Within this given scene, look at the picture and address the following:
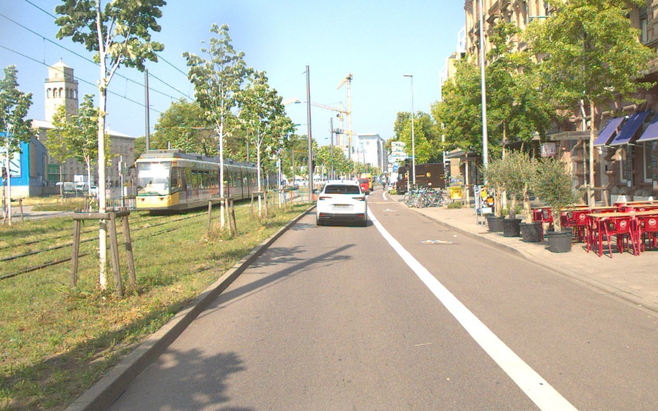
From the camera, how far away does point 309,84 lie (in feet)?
172

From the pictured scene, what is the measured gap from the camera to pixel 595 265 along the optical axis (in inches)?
488

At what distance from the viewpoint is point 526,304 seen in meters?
8.94

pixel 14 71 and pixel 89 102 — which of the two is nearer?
pixel 14 71

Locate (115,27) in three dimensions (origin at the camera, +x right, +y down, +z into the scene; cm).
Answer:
(-268, -214, 881)

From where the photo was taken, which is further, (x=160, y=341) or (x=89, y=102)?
(x=89, y=102)

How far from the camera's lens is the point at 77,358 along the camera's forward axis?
6060mm

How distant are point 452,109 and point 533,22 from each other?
16.5m

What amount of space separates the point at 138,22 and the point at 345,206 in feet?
51.5

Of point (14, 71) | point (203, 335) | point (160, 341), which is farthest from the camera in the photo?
point (14, 71)

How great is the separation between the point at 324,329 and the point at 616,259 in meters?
7.69

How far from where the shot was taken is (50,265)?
558 inches

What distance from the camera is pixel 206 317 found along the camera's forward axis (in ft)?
26.4

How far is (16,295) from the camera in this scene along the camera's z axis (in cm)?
1006

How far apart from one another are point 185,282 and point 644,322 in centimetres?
604

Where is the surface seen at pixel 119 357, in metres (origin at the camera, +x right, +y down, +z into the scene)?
(-1.64, 1.13, 5.56)

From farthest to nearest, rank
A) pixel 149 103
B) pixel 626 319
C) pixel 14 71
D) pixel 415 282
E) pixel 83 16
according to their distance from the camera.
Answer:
pixel 149 103, pixel 14 71, pixel 415 282, pixel 83 16, pixel 626 319

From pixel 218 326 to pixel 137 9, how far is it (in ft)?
13.0

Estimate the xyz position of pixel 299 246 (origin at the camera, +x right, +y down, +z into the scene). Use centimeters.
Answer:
(-71, 94, 1720)

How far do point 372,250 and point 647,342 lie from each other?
962 centimetres

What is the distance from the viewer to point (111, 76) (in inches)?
353

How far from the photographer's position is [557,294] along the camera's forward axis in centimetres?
985

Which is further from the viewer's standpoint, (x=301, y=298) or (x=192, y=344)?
(x=301, y=298)
